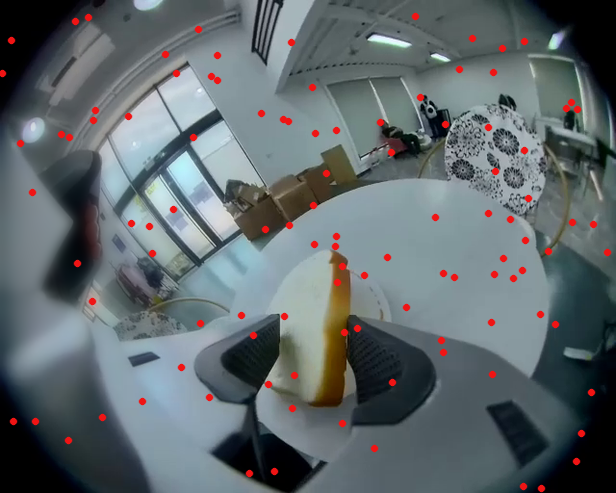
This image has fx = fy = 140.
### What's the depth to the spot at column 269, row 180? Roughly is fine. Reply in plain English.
The spot at column 269, row 180 sits about 10 feet away.

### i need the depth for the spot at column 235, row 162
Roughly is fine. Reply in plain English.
The spot at column 235, row 162 sits about 9 feet away.

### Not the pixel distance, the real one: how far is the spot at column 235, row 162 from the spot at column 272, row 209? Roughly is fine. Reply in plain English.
~5 feet

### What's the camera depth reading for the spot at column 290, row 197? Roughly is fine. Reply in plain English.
Roughly 7 feet from the viewpoint.

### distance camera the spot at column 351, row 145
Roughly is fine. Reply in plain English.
Its depth is about 10 feet.

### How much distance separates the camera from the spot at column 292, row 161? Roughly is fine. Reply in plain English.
About 9 feet.

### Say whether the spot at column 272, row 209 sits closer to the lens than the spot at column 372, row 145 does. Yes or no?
Yes

